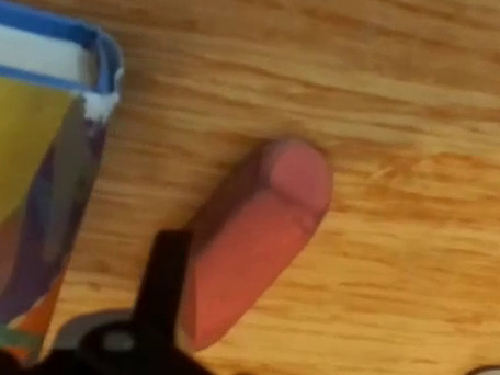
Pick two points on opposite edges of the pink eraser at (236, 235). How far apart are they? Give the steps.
Real size ≈ 2.3 cm
Edge pixels: (203, 205), (280, 275)
Size in the image = √((280 − 203)² + (275 − 205)²) = 104 px
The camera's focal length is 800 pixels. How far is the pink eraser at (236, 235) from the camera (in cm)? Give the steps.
Distance = focal length × real size ÷ size in the image = 800 × 2.3 ÷ 104 = 17.7 cm
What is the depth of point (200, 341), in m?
0.183
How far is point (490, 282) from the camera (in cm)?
21.2
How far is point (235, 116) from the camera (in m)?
0.169
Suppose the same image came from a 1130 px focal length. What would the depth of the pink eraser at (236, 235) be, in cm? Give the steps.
Distance = focal length × real size ÷ size in the image = 1130 × 2.3 ÷ 104 = 25.0 cm
